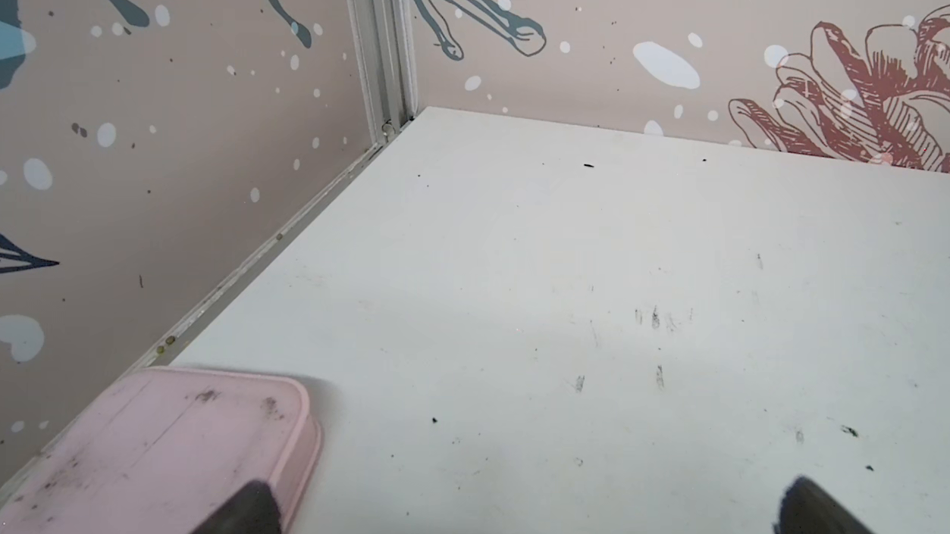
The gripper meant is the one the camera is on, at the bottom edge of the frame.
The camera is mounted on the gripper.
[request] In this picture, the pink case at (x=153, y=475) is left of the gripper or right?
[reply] Left, no doubt.
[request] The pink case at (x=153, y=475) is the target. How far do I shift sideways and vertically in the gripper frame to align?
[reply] Move 5.1 inches left and 2.9 inches down.
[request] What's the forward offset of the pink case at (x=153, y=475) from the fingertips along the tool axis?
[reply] 2.5 inches along the approach axis.
